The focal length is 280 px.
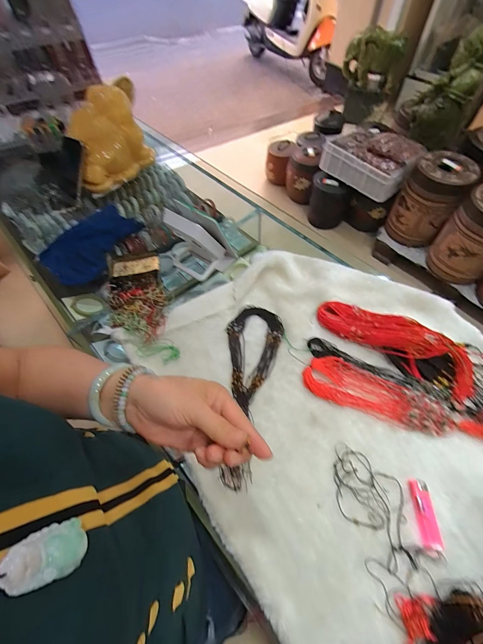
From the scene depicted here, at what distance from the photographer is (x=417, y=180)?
145.6 centimetres

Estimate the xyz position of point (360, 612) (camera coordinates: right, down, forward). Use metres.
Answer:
(0.148, 0.360, 0.348)

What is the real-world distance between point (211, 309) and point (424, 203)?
144.6cm

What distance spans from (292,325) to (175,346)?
232 mm

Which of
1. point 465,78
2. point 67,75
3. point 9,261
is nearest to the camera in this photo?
point 67,75

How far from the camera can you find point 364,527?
1.281ft

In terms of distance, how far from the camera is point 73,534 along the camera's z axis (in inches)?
7.44

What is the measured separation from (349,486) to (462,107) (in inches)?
75.95

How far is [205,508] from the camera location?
41.4 centimetres

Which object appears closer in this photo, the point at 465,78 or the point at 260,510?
the point at 260,510

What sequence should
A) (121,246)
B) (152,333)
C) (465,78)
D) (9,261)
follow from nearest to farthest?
(152,333), (121,246), (465,78), (9,261)

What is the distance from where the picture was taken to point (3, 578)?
0.155m

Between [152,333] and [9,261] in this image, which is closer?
[152,333]

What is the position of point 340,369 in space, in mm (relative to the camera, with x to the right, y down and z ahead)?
(176, 85, 502)

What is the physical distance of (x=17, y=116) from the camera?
989 millimetres

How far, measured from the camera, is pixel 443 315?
0.557m

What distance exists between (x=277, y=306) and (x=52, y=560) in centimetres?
48.4

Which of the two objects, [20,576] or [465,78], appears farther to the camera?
[465,78]

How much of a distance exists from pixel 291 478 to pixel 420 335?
0.320 m

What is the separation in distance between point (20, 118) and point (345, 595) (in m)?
1.529

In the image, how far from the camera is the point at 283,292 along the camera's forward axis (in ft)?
1.932

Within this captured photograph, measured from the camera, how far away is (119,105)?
68.4 cm

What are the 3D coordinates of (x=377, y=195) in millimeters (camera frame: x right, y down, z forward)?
(775, -718, 1598)
